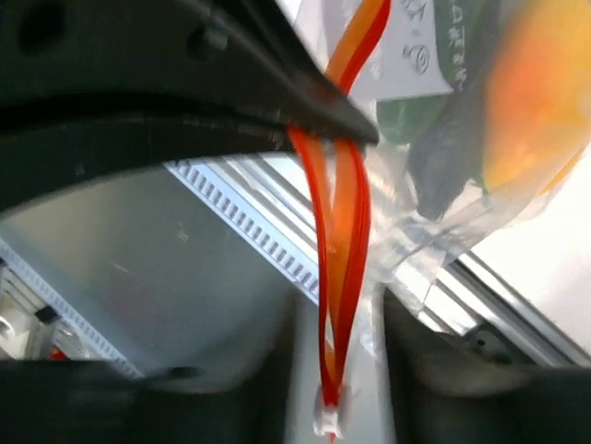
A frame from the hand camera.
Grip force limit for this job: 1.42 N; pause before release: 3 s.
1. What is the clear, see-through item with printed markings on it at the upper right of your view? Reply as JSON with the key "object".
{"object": "plastic bag"}
2. What's the straight-line gap from fingertip to the hanging zipper strip near (343, 227)? Round it.
2 centimetres
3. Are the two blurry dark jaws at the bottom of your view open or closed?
They are open, with a gap between them.
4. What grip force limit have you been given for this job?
The grip force limit is 1.42 N.
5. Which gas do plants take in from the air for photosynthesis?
Carbon dioxide
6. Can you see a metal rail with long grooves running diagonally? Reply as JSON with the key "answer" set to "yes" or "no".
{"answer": "yes"}
